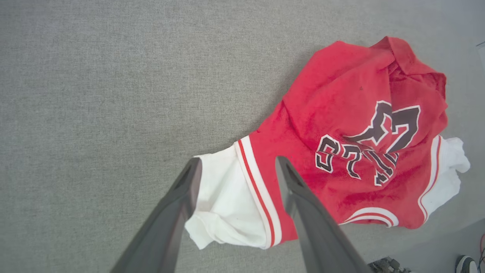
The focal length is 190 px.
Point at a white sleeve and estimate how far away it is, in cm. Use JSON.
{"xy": [224, 221], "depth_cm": 18.0}
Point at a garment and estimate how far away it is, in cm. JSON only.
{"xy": [356, 122], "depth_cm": 18.9}
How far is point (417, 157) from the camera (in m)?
0.262
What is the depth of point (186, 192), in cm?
8.1
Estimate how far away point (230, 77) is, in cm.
21.9
